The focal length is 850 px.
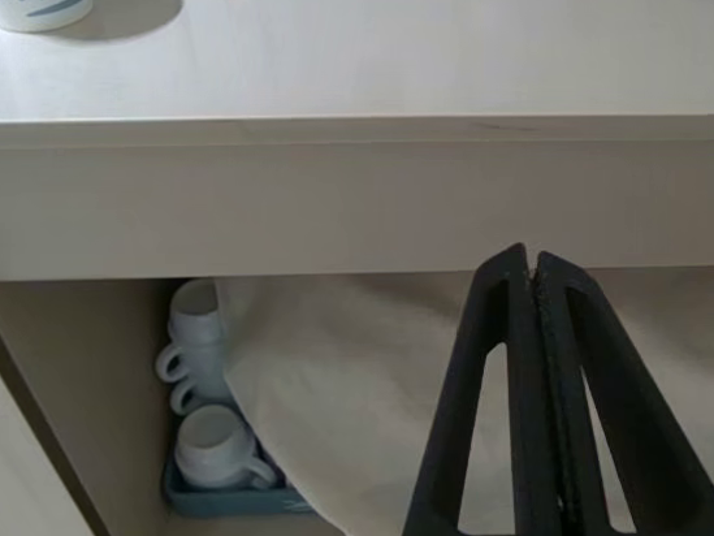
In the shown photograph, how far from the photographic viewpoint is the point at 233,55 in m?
0.453

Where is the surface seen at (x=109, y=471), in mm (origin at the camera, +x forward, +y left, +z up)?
(685, 189, -159)

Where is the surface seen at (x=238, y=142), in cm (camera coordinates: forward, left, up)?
(41.6, 5.3, 5.9)

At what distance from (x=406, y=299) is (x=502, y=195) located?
0.306m

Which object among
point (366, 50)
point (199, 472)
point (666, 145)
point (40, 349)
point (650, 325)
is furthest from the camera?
point (199, 472)

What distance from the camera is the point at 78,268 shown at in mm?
488

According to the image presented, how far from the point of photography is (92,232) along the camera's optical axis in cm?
46.6

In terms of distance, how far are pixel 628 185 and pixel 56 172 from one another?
283 mm

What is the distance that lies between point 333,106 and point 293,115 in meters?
0.020

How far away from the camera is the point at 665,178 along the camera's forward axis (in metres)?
0.417

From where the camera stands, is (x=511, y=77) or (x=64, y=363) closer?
(x=511, y=77)

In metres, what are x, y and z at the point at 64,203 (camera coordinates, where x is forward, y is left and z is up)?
(0.452, 0.144, 0.032)

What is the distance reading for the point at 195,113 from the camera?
41.2cm

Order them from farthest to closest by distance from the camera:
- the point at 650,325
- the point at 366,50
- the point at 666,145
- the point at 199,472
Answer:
1. the point at 199,472
2. the point at 650,325
3. the point at 366,50
4. the point at 666,145

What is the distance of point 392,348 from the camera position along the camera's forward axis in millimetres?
716

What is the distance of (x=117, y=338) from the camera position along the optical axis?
2.337 feet

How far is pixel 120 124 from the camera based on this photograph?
0.416 metres

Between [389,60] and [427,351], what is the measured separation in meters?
0.325

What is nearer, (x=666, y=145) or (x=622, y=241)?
(x=666, y=145)

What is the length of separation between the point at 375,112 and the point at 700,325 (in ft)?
1.319

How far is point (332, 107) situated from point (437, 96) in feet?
0.166

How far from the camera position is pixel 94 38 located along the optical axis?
476mm
